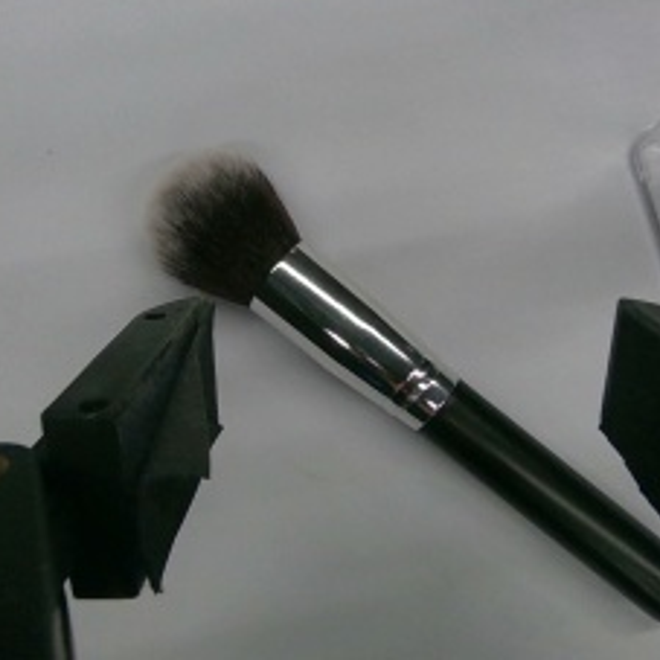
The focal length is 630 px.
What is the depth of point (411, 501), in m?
0.160
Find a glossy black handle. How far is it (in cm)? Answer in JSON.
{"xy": [489, 446], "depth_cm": 14.9}
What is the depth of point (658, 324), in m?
0.089
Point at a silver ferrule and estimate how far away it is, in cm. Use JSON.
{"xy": [306, 303], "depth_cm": 14.8}
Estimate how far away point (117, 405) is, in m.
0.069
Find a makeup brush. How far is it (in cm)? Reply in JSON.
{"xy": [231, 248], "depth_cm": 14.5}
